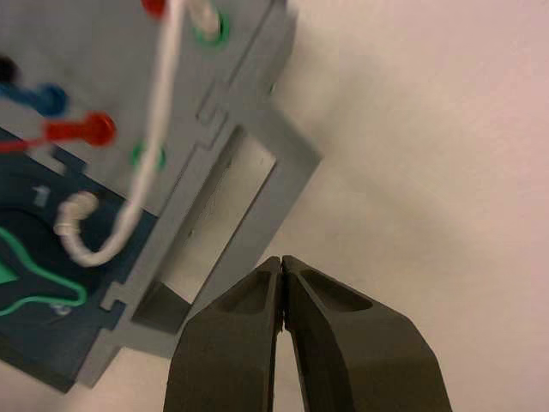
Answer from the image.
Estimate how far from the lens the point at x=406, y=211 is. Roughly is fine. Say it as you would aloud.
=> Twenty-five centimetres
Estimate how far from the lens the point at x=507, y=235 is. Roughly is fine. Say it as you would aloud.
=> Twenty-five centimetres
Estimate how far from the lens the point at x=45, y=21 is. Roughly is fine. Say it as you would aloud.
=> Fifteen centimetres
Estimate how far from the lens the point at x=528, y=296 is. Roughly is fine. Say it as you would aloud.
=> Twenty-six centimetres
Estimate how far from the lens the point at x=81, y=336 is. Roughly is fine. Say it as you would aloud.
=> Eighteen centimetres
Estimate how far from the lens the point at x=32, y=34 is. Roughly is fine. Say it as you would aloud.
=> Fifteen centimetres
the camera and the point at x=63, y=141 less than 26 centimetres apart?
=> Yes
